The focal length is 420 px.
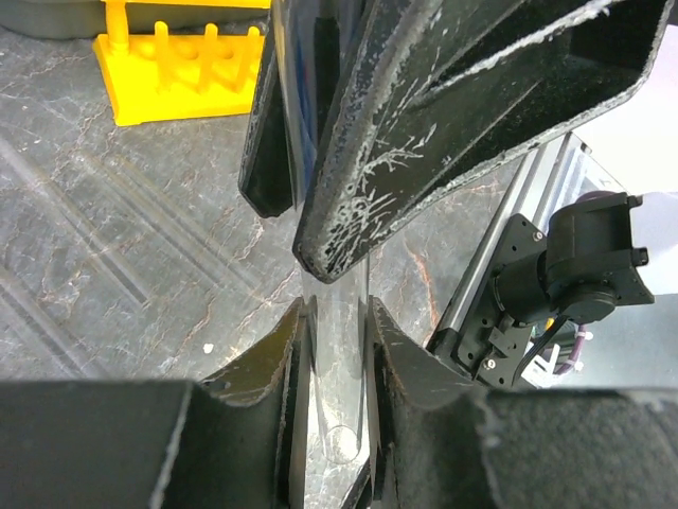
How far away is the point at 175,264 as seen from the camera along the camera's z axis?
311mm

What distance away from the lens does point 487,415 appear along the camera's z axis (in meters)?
0.033

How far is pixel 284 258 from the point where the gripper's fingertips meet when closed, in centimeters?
20.6

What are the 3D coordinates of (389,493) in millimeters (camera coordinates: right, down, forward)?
(8, 44, 77)

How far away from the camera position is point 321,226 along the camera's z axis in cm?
7.4

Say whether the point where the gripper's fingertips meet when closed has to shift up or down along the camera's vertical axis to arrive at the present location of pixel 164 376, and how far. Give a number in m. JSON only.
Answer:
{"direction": "down", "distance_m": 0.064}

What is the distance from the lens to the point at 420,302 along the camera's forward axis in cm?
39.0

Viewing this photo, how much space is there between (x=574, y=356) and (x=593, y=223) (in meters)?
0.190

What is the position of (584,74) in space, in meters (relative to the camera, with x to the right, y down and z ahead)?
(0.051, -0.038, 0.087)

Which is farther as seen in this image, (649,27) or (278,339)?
(278,339)

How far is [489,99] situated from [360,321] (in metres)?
0.067

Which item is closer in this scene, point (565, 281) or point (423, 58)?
point (423, 58)

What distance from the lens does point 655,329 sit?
521 mm

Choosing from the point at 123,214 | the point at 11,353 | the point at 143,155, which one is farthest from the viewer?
the point at 143,155

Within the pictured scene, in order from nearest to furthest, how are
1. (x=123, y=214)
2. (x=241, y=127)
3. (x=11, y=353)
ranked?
(x=11, y=353), (x=123, y=214), (x=241, y=127)

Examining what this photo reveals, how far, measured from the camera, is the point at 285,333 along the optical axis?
106mm

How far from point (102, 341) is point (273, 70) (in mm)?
262

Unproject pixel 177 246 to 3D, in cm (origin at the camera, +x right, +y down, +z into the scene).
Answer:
(-12.8, -0.7, 31.5)

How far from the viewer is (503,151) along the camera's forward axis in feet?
0.280

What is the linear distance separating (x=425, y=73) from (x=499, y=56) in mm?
15

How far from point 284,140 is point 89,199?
10.81 inches

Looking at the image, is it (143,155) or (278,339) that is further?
(143,155)

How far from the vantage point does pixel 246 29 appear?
0.406m

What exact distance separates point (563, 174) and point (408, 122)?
1.838ft

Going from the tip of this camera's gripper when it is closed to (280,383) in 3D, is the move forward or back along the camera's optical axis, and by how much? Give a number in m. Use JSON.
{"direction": "back", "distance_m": 0.073}

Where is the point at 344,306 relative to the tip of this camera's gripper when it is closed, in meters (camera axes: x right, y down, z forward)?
(0.002, -0.005, -0.037)

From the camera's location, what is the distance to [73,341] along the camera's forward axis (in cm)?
26.8
